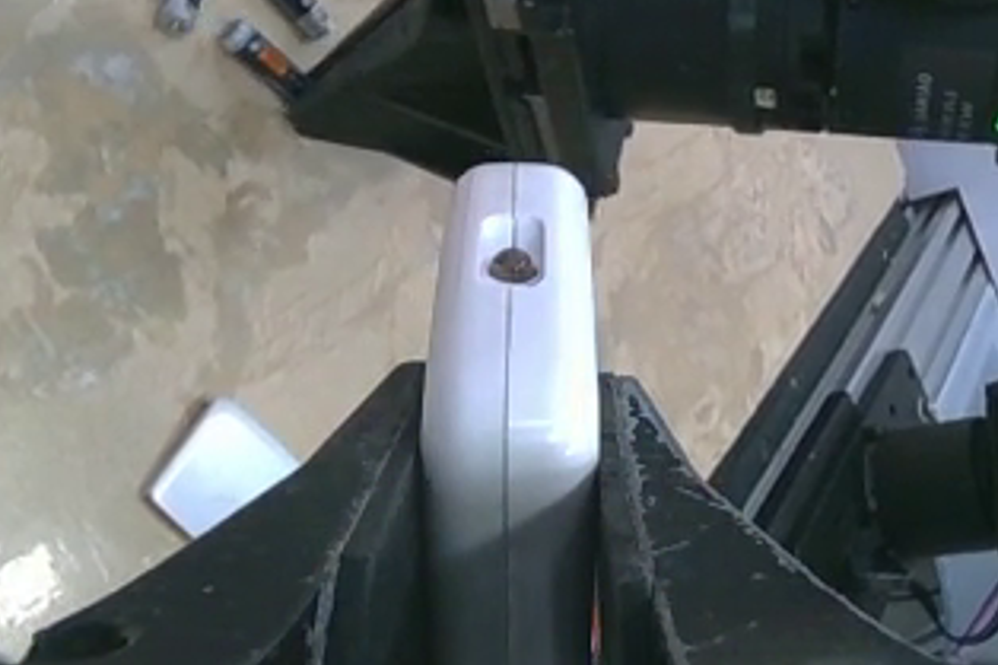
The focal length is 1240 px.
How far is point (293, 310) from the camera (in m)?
0.356
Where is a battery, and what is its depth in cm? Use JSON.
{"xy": [243, 46], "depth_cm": 35.6}
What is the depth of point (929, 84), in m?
0.279
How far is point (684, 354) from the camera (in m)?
0.524
